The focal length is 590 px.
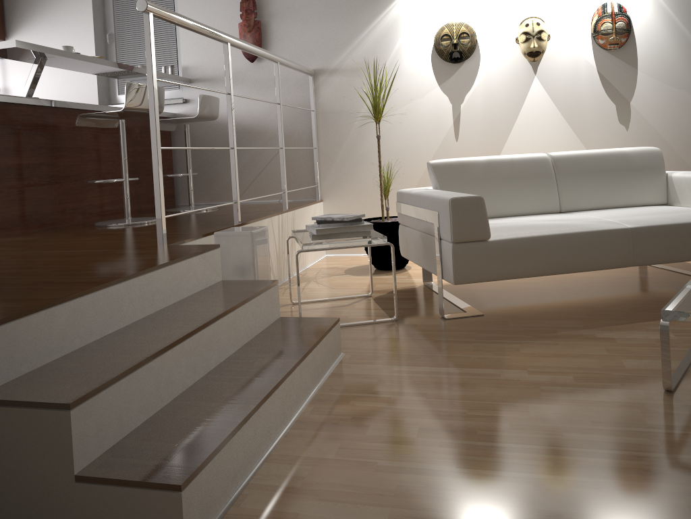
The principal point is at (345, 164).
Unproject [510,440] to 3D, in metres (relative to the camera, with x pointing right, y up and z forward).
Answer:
(0.44, -0.74, 1.58)

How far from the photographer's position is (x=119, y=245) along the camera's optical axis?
103 inches

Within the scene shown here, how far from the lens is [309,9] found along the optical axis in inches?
186

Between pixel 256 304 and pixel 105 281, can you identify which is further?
pixel 256 304

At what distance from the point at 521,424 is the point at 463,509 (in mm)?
450

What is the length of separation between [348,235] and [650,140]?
2.54 meters

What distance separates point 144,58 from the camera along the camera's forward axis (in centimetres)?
528

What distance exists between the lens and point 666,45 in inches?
161

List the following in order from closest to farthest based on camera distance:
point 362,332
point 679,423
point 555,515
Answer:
point 555,515 < point 679,423 < point 362,332

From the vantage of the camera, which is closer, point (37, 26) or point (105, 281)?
point (105, 281)

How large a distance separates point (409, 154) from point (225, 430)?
10.9 feet

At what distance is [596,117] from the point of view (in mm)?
4214

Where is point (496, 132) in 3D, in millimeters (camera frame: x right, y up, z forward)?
(1126, 243, 4391)

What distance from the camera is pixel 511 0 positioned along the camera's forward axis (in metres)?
4.34

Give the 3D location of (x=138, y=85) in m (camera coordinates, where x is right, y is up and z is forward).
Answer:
(-1.24, 0.47, 3.53)

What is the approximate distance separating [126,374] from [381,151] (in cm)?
335

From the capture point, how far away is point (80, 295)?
164 cm

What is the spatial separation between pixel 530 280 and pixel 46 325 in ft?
8.81

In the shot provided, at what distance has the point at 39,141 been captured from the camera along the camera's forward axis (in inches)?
140

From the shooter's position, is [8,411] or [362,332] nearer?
[8,411]

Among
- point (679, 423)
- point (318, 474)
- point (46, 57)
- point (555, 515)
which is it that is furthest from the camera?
point (46, 57)

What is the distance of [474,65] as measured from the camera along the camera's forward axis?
14.5 ft

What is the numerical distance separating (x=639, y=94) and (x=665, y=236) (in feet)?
5.48
